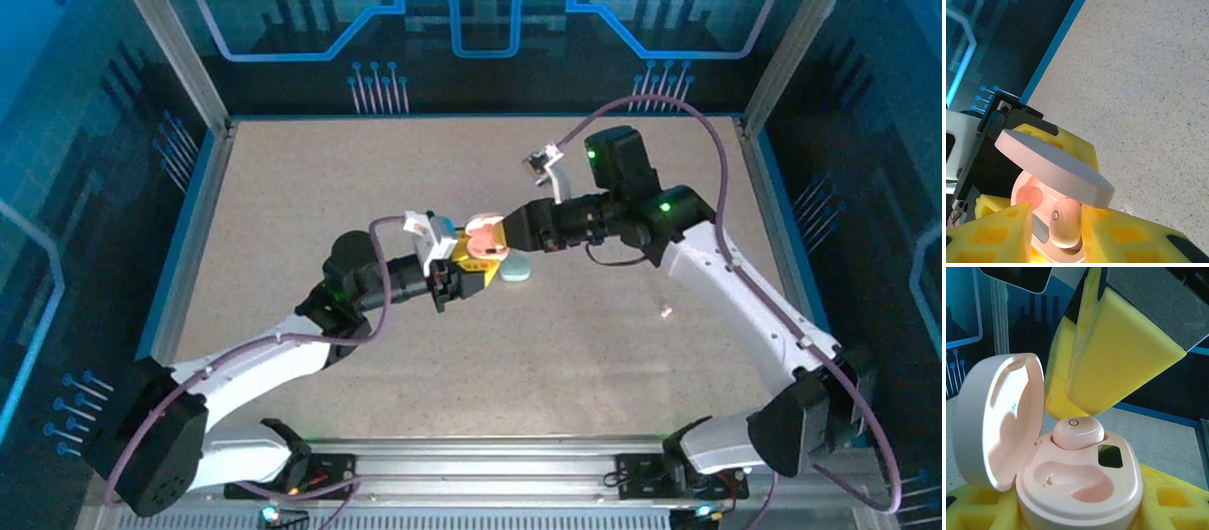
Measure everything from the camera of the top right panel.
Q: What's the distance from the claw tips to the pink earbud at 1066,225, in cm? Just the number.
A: 0.6
